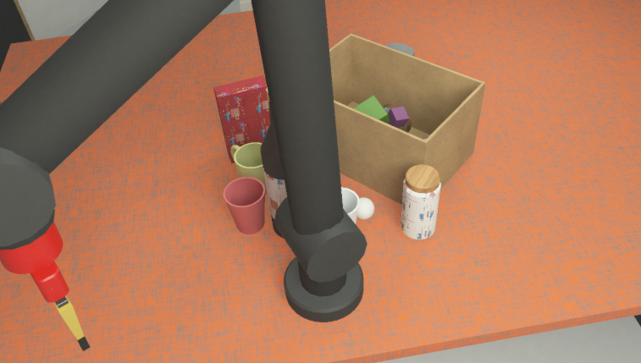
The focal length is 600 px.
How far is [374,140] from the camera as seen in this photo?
41.09 inches

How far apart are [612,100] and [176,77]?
985 millimetres

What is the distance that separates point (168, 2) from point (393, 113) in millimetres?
632

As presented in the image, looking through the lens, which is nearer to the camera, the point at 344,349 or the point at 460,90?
the point at 344,349

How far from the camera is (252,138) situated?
117.9cm

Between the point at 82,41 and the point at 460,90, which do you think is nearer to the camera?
the point at 82,41

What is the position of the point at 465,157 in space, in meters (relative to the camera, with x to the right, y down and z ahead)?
(0.281, -0.046, 1.161)

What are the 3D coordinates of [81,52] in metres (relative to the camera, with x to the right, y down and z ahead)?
(-0.209, -0.113, 0.517)

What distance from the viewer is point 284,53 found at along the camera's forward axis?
610 mm

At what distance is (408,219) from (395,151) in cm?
11.9

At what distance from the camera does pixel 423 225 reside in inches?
39.72

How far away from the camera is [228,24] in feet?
5.236

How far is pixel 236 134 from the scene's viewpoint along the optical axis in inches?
45.59

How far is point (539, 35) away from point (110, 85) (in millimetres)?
1223

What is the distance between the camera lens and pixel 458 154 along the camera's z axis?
3.673 ft

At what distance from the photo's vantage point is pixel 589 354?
1.842 m
